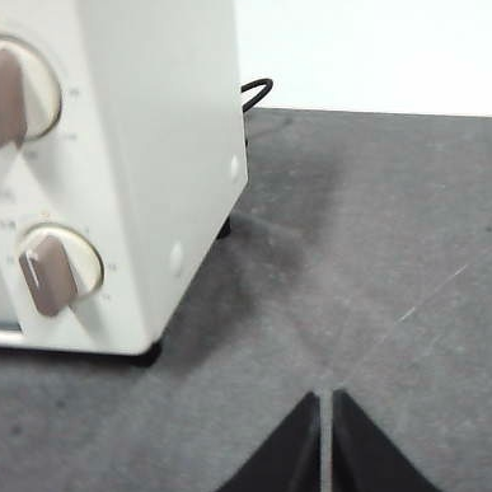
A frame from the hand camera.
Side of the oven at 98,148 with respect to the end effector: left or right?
It's left for the oven at 98,148.

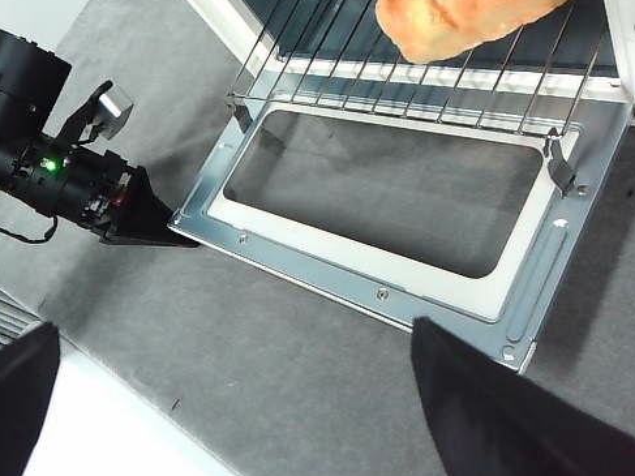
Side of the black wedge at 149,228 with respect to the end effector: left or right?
It's left for the black wedge at 149,228.

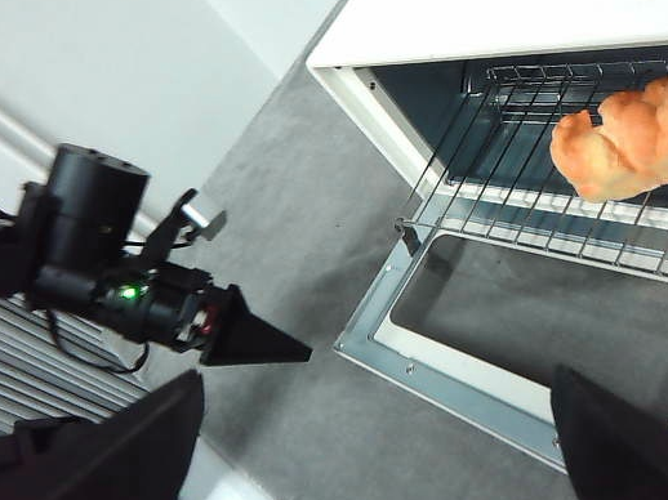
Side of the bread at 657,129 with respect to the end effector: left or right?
It's right for the bread at 657,129.

